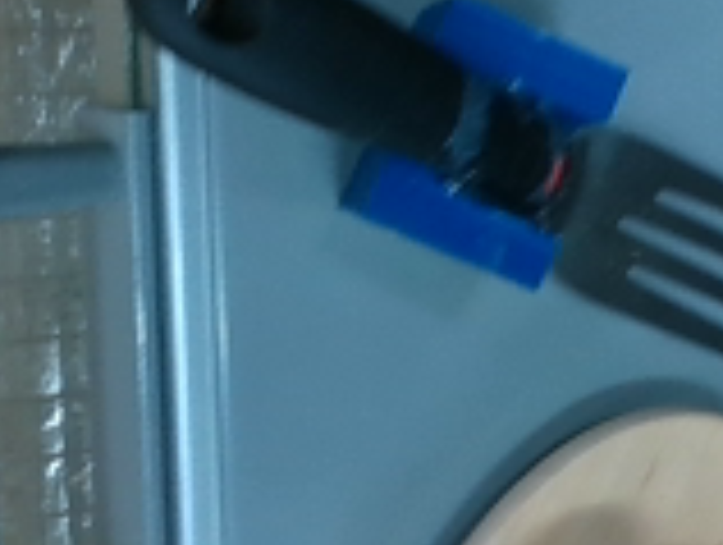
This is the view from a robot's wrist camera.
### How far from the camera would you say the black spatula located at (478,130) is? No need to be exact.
Roughly 27 centimetres

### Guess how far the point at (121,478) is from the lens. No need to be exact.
Roughly 32 centimetres

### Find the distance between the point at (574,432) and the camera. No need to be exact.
Roughly 35 centimetres

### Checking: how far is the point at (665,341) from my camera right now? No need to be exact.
Roughly 36 centimetres

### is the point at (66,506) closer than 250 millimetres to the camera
No

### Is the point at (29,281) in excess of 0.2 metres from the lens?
Yes

